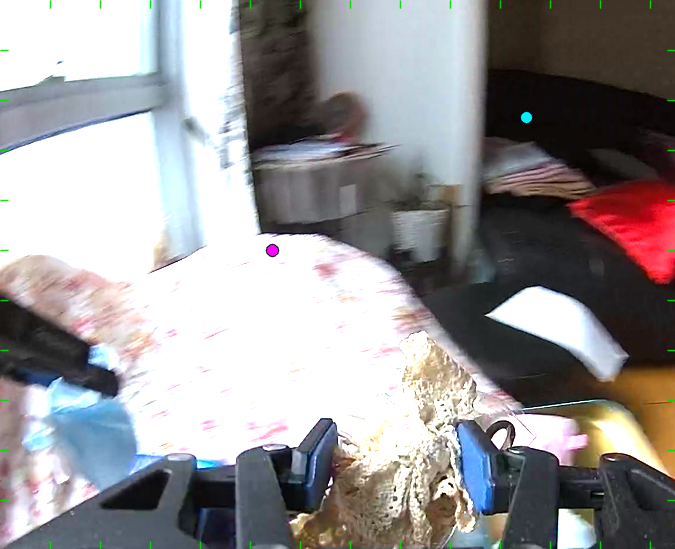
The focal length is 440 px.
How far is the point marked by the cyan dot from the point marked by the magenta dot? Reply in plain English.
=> approx 1.731 meters
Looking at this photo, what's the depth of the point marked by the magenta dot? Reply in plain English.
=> Somewhere near 0.797 meters.
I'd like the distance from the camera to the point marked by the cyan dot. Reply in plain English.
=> Depth: 1.962 meters.
